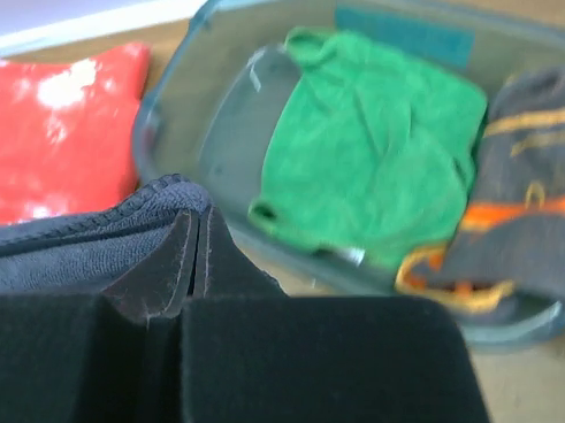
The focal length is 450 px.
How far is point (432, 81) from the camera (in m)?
0.400
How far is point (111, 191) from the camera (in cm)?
45.5
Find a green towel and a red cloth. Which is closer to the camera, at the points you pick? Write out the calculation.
Green towel: pixel (369, 170), depth ≈ 38.6 cm
Red cloth: pixel (27, 141), depth ≈ 51.7 cm
Comparison: 38.6 < 51.7
Answer: green towel
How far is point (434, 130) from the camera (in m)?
0.369
